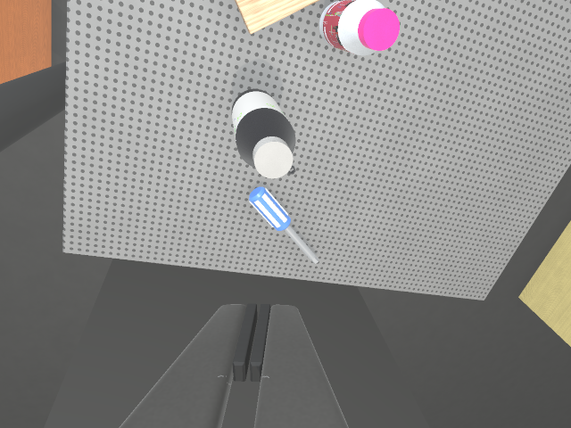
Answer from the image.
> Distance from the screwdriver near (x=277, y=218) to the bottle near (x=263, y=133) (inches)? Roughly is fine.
7 inches
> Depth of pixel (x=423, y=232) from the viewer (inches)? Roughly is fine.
21 inches
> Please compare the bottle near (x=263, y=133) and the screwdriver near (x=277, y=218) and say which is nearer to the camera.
The bottle
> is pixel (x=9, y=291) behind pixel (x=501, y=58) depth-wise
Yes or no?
Yes
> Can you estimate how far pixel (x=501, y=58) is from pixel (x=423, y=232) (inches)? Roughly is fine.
10 inches
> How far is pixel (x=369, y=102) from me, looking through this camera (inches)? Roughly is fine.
17 inches
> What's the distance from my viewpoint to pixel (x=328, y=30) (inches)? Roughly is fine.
14 inches
